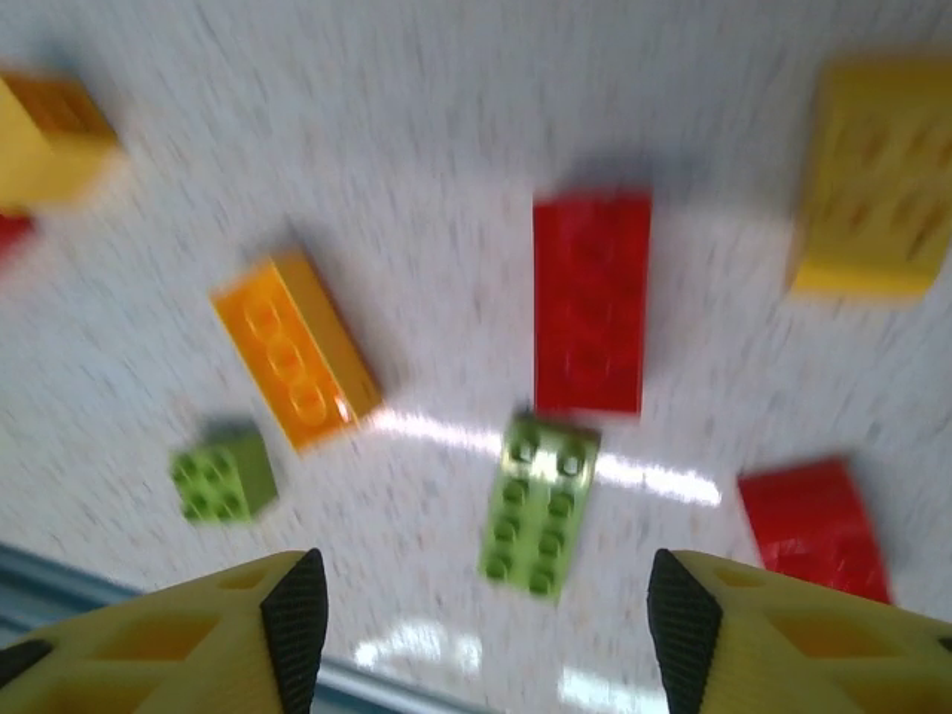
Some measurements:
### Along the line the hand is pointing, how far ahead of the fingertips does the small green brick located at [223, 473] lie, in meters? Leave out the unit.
0.114

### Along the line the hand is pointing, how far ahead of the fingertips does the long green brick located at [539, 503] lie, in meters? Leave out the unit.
0.090

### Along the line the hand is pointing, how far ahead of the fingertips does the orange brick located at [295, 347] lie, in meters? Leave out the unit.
0.112

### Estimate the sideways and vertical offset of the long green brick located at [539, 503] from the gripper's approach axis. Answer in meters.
right by 0.019 / down by 0.059

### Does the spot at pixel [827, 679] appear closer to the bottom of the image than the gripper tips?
yep

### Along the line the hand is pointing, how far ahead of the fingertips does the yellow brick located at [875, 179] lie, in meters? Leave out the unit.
0.078

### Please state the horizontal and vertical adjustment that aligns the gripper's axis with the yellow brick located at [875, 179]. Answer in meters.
right by 0.095 / up by 0.050

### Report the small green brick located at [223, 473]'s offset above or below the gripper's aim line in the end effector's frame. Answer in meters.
down by 0.065

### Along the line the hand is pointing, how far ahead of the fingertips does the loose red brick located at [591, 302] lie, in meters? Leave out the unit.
0.087

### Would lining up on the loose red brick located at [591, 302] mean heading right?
yep

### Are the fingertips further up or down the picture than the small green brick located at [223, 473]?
down

